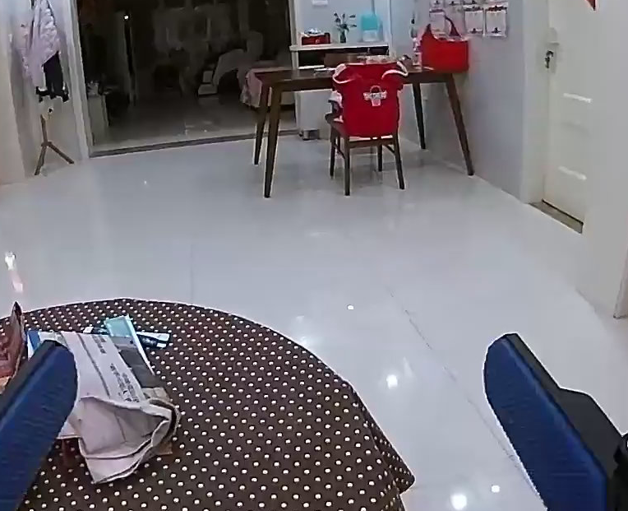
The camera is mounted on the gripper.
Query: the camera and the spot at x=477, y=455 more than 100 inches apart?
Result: no
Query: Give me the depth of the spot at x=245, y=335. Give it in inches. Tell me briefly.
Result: Seen from the camera, the spot at x=245, y=335 lies at a depth of 21.8 inches.
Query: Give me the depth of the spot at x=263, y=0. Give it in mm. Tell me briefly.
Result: The estimated depth of the spot at x=263, y=0 from the camera is 5042 millimeters.
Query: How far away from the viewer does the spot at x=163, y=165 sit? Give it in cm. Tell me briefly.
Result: The estimated depth of the spot at x=163, y=165 from the camera is 413.1 centimeters.
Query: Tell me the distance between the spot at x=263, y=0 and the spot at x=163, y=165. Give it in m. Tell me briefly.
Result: The 3D distance between the spot at x=263, y=0 and the spot at x=163, y=165 comes to 2.342 meters.
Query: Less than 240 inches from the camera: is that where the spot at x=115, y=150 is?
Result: yes
